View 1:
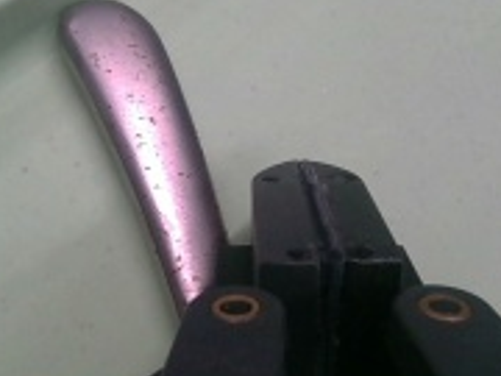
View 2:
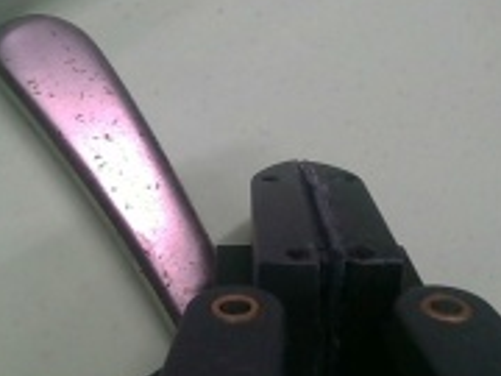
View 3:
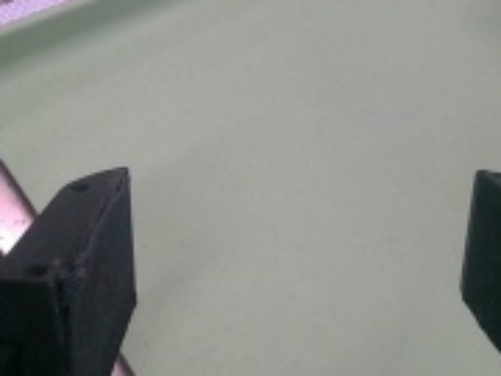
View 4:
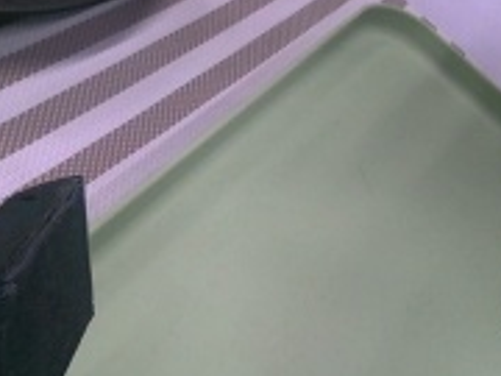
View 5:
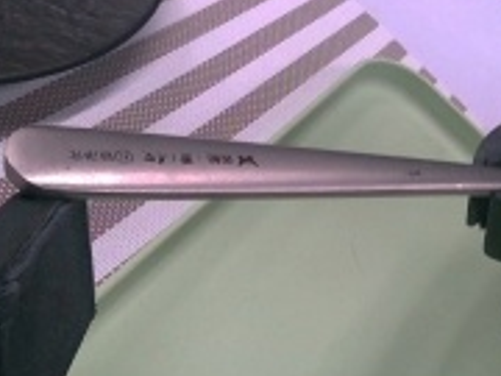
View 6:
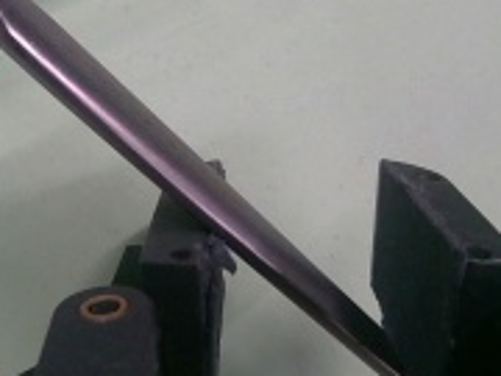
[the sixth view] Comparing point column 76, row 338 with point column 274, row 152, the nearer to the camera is point column 76, row 338.
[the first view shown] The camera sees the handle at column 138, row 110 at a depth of 10.9 centimetres.
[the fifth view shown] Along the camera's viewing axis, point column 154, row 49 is 25.2 centimetres out.
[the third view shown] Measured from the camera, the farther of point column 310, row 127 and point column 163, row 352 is point column 310, row 127.
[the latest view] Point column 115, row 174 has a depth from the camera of 10.9 centimetres.
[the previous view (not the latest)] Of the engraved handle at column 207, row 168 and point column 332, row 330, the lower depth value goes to the engraved handle at column 207, row 168.
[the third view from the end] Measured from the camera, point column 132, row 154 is 21.6 centimetres away.
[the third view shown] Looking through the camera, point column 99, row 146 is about 16.2 centimetres away.
